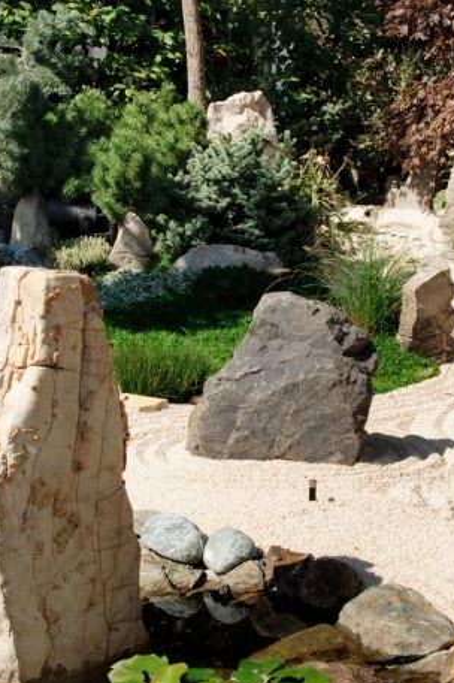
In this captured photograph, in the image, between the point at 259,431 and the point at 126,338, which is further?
the point at 126,338

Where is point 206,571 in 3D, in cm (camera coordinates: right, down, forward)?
(-12, 137, 840)

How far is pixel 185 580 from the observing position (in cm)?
830

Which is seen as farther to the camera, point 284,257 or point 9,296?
point 284,257

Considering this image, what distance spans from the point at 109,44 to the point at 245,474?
12301 mm

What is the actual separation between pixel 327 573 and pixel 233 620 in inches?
23.9

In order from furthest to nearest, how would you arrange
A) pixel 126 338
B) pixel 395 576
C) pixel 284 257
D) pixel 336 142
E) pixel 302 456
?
pixel 336 142
pixel 284 257
pixel 126 338
pixel 302 456
pixel 395 576

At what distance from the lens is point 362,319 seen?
1326 centimetres

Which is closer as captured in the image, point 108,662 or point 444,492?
point 108,662

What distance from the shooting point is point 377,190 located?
20238 mm

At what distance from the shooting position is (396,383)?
40.2ft

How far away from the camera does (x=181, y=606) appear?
26.5 feet

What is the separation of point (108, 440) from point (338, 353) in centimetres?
350

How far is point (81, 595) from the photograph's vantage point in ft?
22.5

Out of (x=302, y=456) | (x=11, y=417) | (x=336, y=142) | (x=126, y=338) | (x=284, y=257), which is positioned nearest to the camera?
(x=11, y=417)

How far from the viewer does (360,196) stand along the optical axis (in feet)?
64.8

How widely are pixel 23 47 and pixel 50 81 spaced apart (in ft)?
2.77

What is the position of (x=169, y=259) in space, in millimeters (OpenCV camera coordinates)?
(-669, -955, 16493)

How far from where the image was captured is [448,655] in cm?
725

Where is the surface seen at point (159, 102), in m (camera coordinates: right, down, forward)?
(-0.84, -2.95, 17.59)

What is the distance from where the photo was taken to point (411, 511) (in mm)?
9153

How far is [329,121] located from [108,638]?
14.0 m

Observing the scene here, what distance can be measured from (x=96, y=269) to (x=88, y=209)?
215 cm
